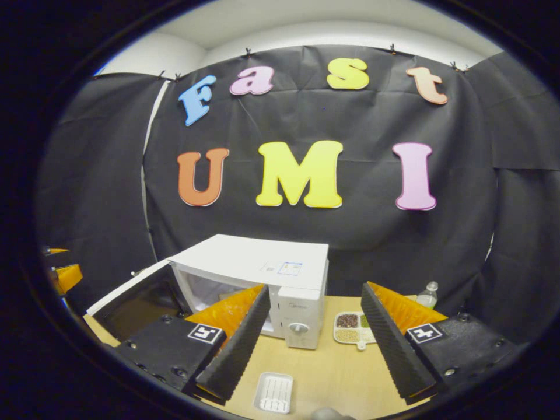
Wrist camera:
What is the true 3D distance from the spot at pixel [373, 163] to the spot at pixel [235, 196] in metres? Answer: around 0.604 meters
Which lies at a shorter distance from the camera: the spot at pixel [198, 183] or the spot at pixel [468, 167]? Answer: the spot at pixel [468, 167]
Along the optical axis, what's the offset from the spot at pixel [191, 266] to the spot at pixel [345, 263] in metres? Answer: around 0.288 meters
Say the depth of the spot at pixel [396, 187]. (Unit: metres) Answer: around 0.605 meters
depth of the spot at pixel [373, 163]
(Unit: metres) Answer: around 0.639 meters
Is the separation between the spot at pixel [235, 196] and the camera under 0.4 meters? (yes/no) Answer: no
